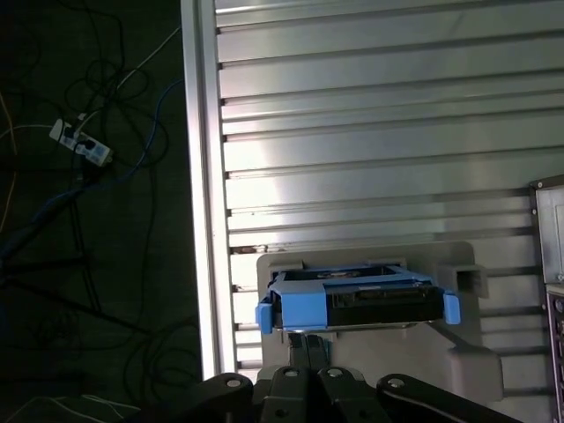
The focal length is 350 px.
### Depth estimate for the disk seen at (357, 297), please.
Close to 206 millimetres.

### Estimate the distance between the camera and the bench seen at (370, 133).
It's about 363 millimetres away.

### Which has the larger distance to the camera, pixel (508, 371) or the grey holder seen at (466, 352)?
That would be pixel (508, 371).

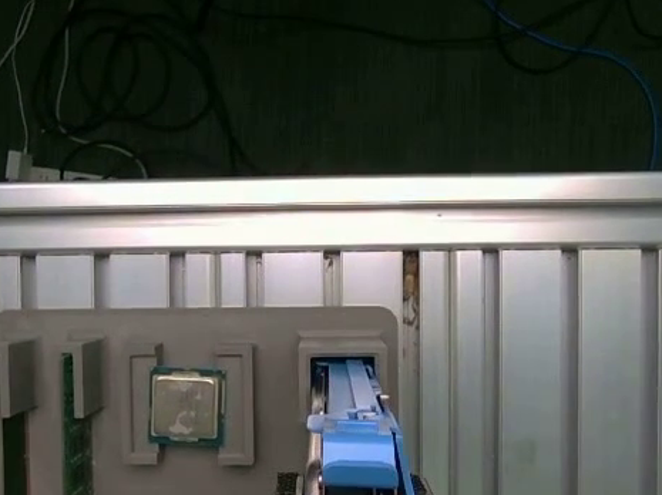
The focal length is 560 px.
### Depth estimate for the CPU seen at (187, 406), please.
Close to 264 millimetres.

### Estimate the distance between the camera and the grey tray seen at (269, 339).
It's about 276 millimetres away.

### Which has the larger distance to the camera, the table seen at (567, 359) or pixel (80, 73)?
That would be pixel (80, 73).

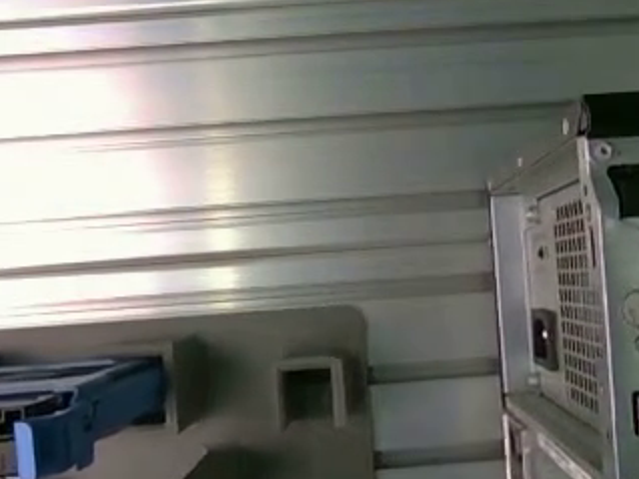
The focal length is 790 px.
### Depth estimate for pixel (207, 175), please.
Close to 382 millimetres.

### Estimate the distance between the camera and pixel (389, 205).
It's about 375 millimetres away.

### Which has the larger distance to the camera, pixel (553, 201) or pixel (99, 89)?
That would be pixel (99, 89).

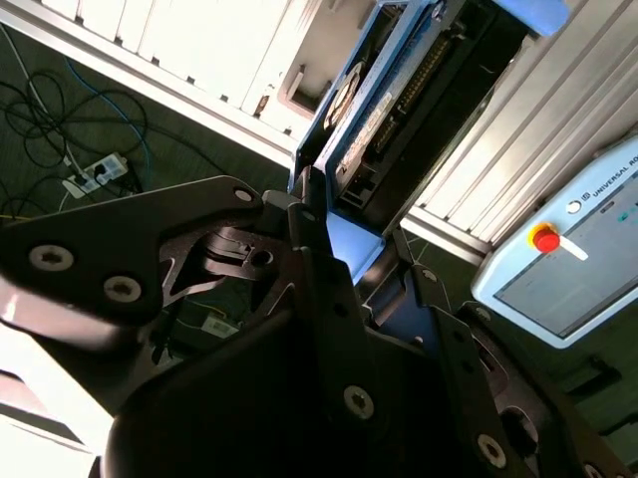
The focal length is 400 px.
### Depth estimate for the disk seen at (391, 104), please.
Close to 131 millimetres.

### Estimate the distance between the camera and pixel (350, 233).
It's about 142 millimetres away.

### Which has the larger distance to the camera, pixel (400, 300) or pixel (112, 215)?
That would be pixel (400, 300).

